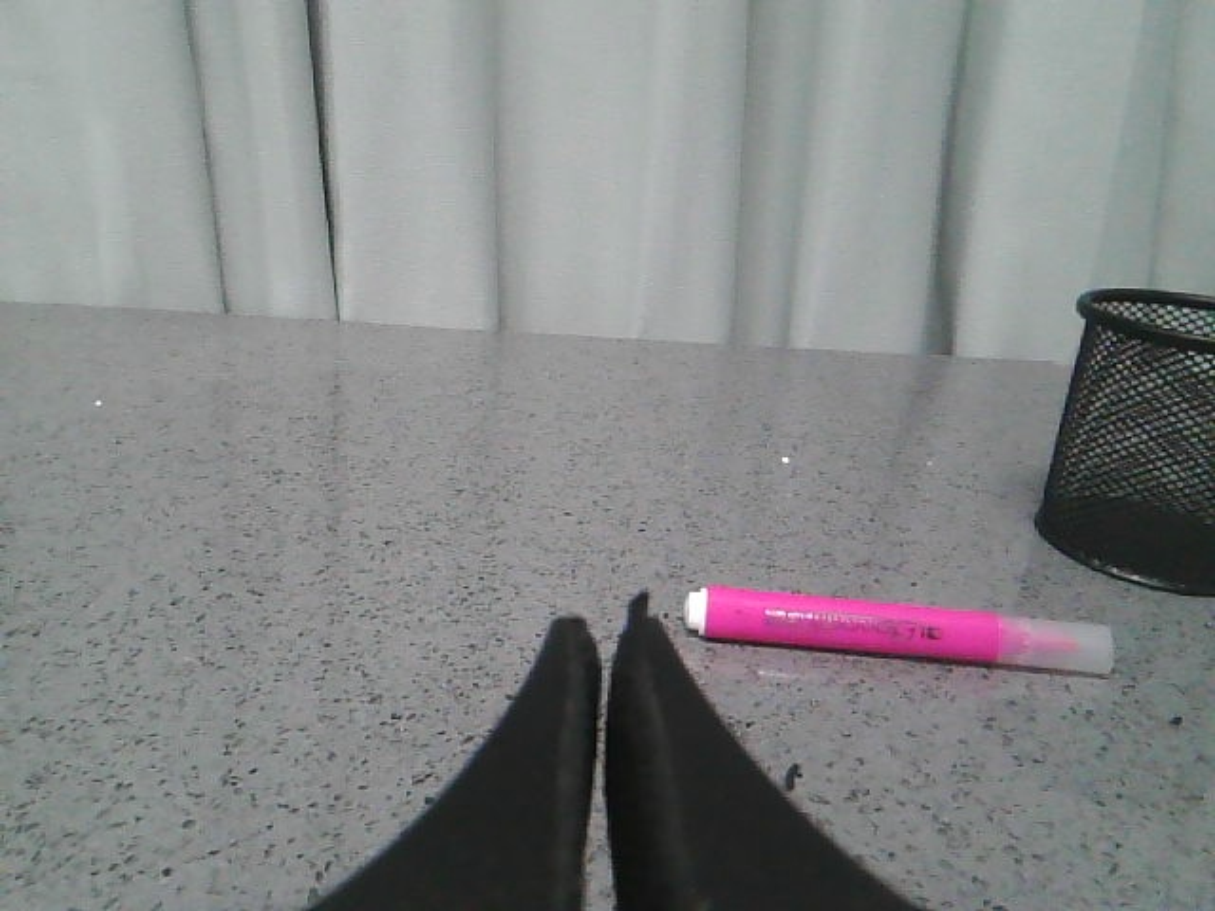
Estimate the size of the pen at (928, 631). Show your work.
Real size: about 13.2 cm
Edge pixels: (685, 609), (1110, 649)
Size in the image = sqrt((1110 - 685)^2 + (649 - 609)^2) = 427 px
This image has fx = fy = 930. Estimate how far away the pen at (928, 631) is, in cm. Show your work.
Depth = focal length * real size / size in the image = 930 * 13.2 / 427 = 28.7 cm
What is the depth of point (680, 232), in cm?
60.5
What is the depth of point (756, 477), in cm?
42.9
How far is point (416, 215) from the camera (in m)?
0.600
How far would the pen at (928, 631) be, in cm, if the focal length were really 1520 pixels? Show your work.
Depth = focal length * real size / size in the image = 1520 * 13.2 / 427 = 47.0 cm
